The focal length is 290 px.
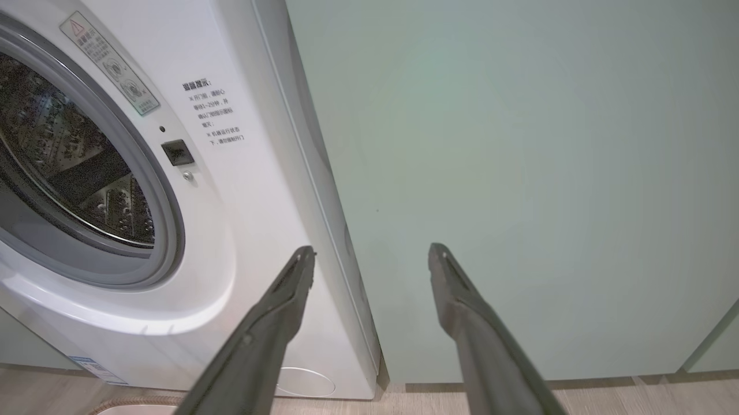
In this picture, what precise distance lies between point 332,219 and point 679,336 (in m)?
0.453

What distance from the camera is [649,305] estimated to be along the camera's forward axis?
30.2 centimetres

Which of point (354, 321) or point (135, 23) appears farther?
point (354, 321)

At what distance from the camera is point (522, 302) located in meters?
0.311

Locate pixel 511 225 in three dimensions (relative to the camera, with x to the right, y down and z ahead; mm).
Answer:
(128, 14, 253)

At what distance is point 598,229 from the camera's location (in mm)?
249

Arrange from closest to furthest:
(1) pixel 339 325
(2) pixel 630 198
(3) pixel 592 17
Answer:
(3) pixel 592 17 < (2) pixel 630 198 < (1) pixel 339 325

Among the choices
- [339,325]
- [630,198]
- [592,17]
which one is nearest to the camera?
[592,17]

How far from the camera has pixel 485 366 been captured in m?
0.063

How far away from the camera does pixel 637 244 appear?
0.256m

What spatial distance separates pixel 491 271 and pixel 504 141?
139mm

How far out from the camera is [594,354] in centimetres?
36.2

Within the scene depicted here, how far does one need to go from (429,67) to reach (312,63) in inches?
3.09

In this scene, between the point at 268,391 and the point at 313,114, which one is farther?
the point at 313,114

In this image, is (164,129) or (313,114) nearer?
(313,114)

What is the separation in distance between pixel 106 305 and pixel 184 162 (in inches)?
13.57

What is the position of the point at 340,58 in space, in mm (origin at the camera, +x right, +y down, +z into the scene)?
(-18, -101, 186)

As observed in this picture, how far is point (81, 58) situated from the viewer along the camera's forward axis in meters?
0.211

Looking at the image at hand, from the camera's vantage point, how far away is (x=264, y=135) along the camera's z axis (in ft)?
0.710

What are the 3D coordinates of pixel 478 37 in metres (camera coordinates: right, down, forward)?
(0.069, -0.108, 0.173)

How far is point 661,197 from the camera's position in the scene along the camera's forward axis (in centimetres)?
22.7

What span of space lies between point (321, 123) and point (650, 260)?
1.102ft

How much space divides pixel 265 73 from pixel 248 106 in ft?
0.087
